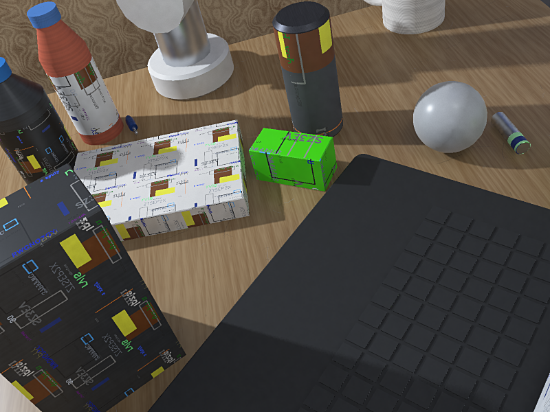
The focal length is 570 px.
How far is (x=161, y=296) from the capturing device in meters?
0.496

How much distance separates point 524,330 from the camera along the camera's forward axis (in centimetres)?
40.0

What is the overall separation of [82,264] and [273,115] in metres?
0.352

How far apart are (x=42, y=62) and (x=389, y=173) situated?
374 millimetres

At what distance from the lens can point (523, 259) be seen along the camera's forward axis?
0.440 metres

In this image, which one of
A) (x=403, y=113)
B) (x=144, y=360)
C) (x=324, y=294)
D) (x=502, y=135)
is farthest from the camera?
(x=403, y=113)

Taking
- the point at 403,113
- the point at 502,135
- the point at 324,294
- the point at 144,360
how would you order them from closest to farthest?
1. the point at 144,360
2. the point at 324,294
3. the point at 502,135
4. the point at 403,113

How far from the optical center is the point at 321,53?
0.526 metres

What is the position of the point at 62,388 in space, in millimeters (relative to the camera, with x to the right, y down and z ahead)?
(-144, 124, 390)

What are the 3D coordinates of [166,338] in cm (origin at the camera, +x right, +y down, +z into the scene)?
(-8.1, 9.9, 42.6)

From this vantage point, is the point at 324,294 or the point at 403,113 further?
the point at 403,113

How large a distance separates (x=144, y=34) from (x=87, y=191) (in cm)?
73.5

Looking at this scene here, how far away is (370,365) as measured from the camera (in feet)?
1.321

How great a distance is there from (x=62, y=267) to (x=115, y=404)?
0.147 metres

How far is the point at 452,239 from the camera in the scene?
0.465 metres

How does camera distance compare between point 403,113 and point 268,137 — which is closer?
point 268,137

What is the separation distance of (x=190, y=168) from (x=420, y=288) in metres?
0.255

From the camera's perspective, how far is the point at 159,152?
596 mm

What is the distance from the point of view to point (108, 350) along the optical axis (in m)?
0.396

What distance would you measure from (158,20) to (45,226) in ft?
1.225

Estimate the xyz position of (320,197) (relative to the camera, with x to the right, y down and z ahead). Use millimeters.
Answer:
(43, -8, 545)

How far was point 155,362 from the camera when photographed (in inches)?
17.05
